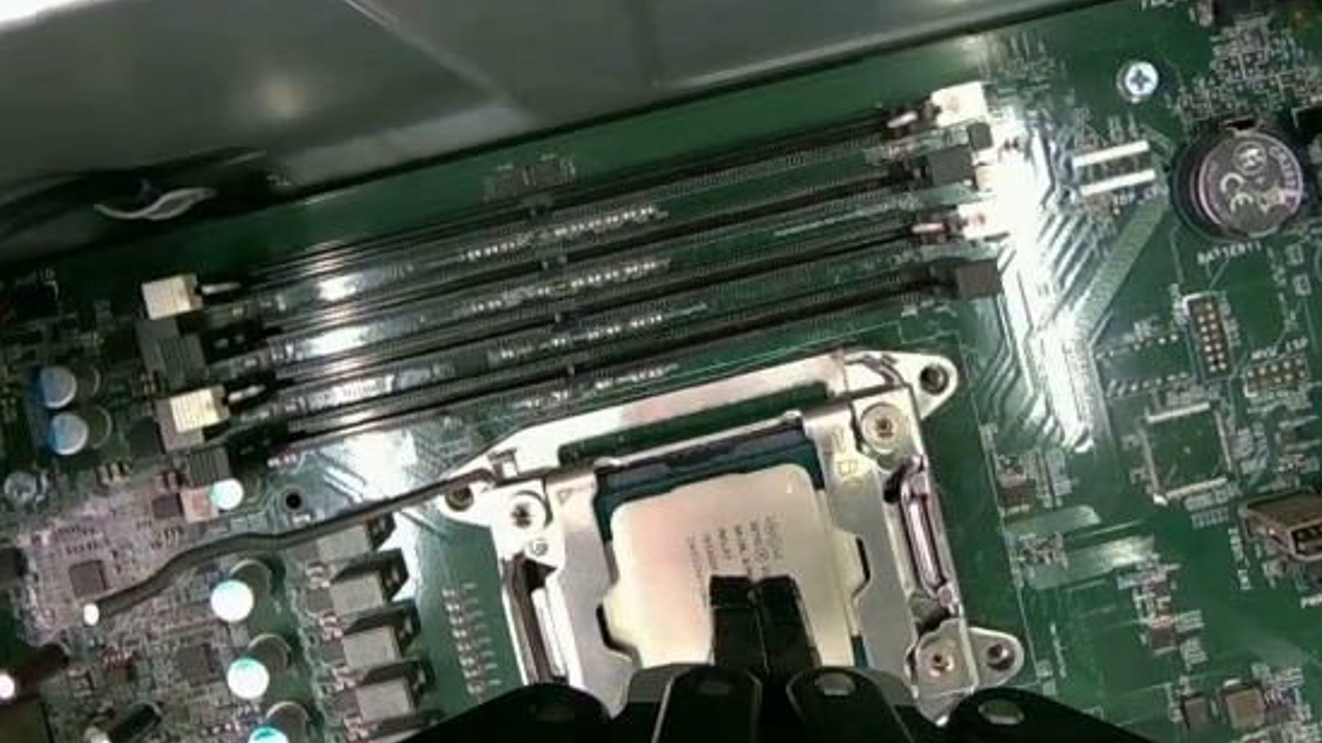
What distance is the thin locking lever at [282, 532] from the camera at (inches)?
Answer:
7.2 inches.
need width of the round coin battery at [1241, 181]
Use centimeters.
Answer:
2.4 centimeters.
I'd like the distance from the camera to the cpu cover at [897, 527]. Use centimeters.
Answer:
17.8 centimeters.
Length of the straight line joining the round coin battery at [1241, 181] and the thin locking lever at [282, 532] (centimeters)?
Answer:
19.6 centimeters.
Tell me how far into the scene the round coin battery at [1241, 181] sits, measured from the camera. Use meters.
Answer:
0.179 meters.
